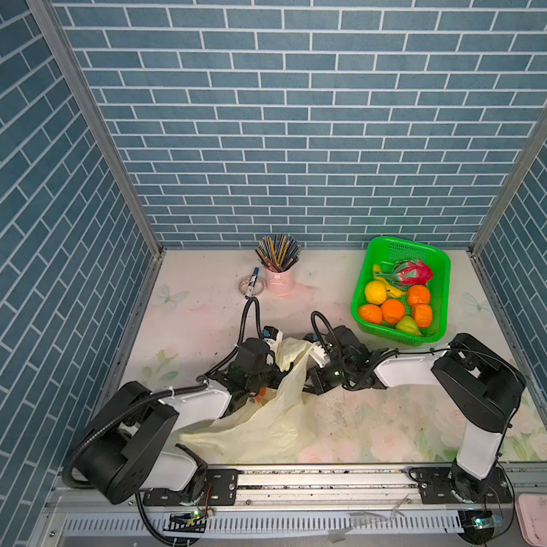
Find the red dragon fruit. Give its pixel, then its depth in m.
(410, 272), 1.065 m
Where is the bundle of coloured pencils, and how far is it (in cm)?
(279, 253), 105.6 cm
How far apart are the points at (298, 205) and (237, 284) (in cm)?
33.3
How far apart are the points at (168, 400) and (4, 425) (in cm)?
39.5
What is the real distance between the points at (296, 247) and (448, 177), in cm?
52.6
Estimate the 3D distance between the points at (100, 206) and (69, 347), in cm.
39.0
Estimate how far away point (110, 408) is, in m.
0.463
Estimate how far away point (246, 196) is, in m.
1.099
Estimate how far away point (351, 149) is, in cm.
97.1
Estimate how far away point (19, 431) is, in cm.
66.5
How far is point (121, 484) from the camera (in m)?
0.414
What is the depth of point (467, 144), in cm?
96.6
